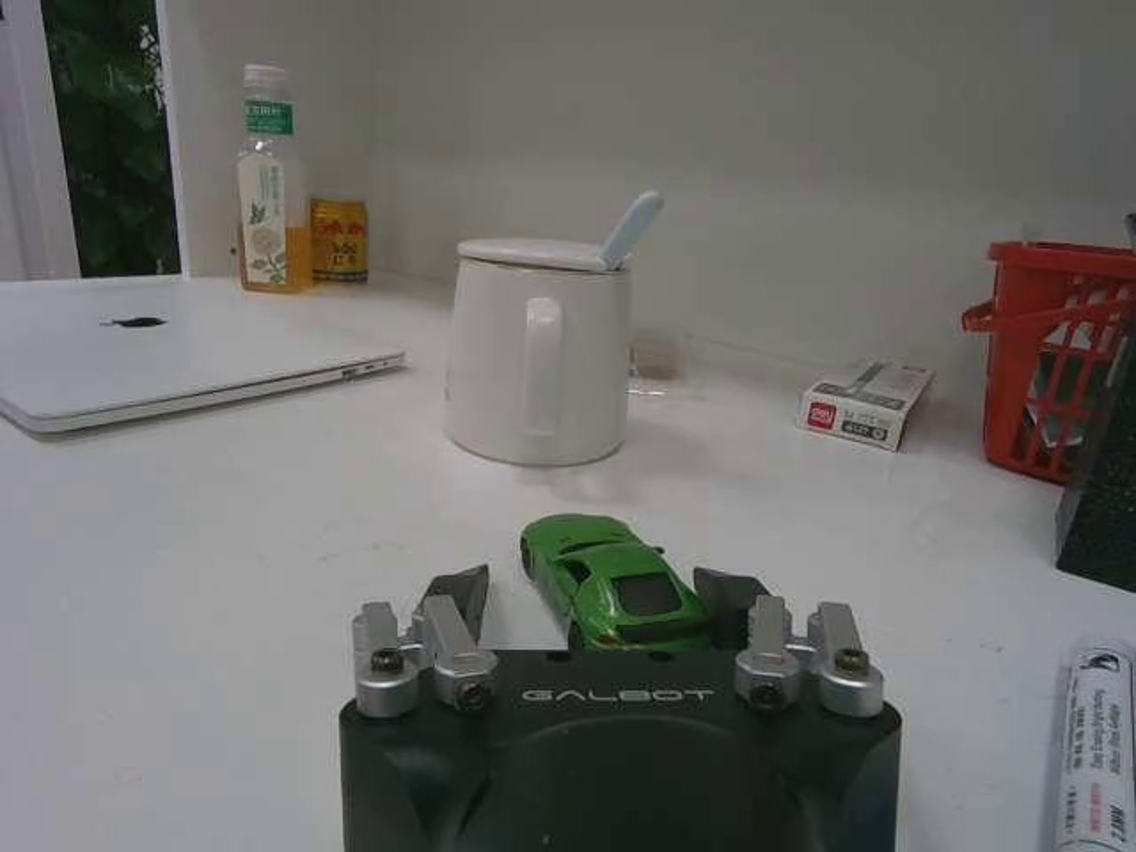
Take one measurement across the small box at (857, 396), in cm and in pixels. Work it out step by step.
Physical size ~ 5.7 cm
Edges: (813, 385), (910, 411)
Size in the image = sqrt((910 - 813)**2 + (411 - 385)**2) = 100 px
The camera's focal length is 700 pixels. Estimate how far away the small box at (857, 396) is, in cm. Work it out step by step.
Depth = focal length * physical size / size in the image = 700 * 5.7 / 100 = 39.9 cm
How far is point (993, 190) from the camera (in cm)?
48.0
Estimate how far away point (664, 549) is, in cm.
26.1
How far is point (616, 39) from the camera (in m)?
0.629
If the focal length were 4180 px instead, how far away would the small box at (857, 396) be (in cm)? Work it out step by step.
Depth = focal length * physical size / size in the image = 4180 * 5.7 / 100 = 238.3 cm
